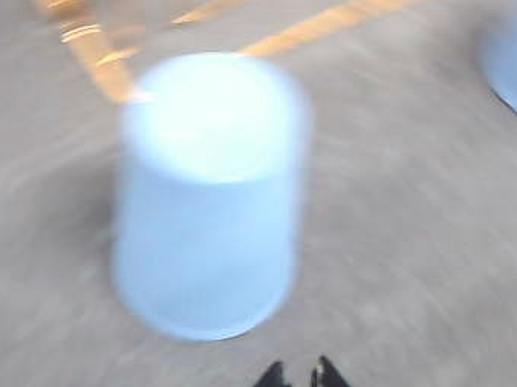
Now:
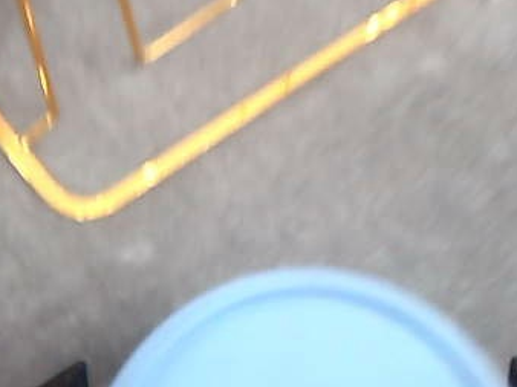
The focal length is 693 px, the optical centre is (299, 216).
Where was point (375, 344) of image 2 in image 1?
[249, 87]
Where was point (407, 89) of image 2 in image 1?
[333, 57]
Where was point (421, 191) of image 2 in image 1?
[332, 113]
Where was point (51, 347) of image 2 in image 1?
[106, 167]
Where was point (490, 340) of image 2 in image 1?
[360, 193]
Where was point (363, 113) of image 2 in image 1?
[303, 68]
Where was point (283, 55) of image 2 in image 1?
[259, 31]
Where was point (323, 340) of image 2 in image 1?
[229, 82]
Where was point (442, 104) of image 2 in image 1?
[354, 67]
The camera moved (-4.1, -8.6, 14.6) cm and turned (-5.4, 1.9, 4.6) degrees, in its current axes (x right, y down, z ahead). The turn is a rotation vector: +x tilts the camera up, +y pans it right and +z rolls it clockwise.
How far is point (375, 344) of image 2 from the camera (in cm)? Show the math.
In image 1: (249, 87)
Lens distortion: small
Without the rotation = (249, 87) rotated by (5.4, -1.9, -4.6) degrees = (211, 23)
Disparity in y = 23 - 344 = -321 px
Pixels from centre = 23 - 216 = -193 px
Depth = (focal length · move down - pixels from centre · move ahead) / disparity = (693 · (-8.6) - (-193) · 14.6) / (-321) = (-5959.8 - (-2817.8)) / (-321) = -3142 / (-321) = 9.8 cm
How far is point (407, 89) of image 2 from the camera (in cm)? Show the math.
In image 1: (333, 57)
Lens distortion: small
Without the rotation = (333, 57) rotated by (5.4, -1.9, -4.6) degrees = (295, -15)
Disparity in x = 295 - 407 = -112 px
Pixels from centre = 295 - 299 = -4 px
Depth = (focal length · move right - pixels from centre · move ahead) / disparity = (693 · (-4.1) - (-4) · 14.6) / (-112) = (-2841.3 - (-58.4)) / (-112) = -2782.9 / (-112) = 24.8 cm
